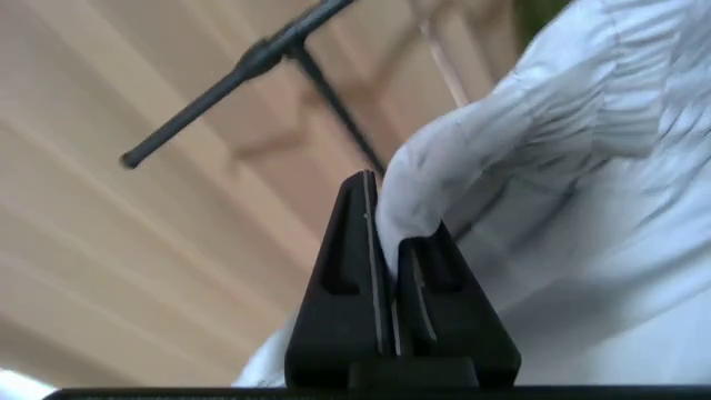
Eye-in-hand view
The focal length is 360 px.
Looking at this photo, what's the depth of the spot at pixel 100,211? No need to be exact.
About 77 cm
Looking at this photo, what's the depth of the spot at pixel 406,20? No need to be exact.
About 55 cm
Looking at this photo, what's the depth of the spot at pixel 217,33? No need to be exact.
About 57 cm
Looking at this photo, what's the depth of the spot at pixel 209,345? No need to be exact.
About 106 cm
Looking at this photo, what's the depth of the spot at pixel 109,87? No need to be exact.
About 63 cm
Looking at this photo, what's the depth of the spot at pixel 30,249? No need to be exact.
About 80 cm
